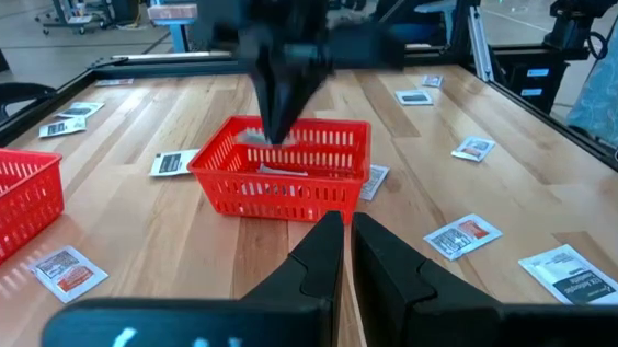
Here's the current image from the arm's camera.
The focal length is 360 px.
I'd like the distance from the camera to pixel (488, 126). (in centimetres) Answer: 48.4 cm
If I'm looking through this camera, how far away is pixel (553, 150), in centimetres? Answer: 42.3 cm
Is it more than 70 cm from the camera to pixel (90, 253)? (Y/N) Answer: N
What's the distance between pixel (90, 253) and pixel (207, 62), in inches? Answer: 20.1 in
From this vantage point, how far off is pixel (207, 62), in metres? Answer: 0.721 m
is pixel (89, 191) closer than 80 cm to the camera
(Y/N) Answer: Y
